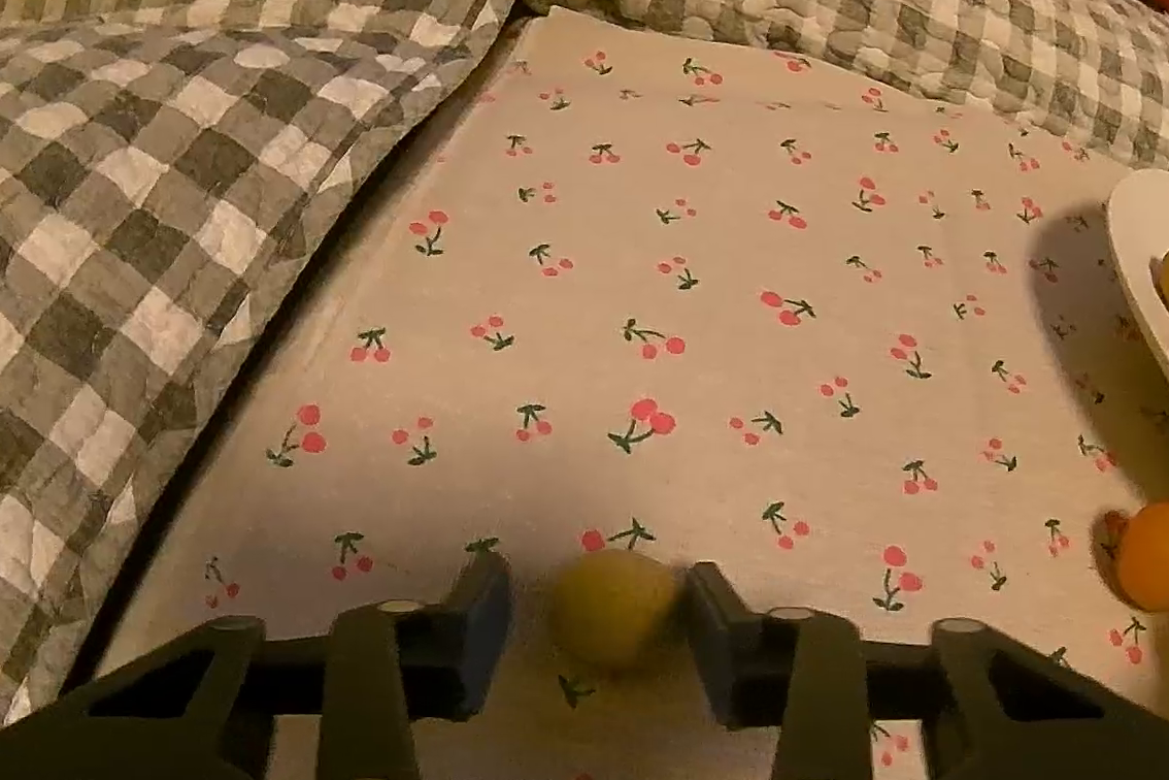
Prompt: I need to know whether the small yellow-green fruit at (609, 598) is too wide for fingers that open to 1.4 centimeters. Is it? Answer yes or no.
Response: yes

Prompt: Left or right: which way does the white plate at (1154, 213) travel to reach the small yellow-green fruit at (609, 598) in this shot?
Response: left

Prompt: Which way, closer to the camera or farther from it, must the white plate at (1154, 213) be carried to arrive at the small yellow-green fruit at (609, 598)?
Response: closer

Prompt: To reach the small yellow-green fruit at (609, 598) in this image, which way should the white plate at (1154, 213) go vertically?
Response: down

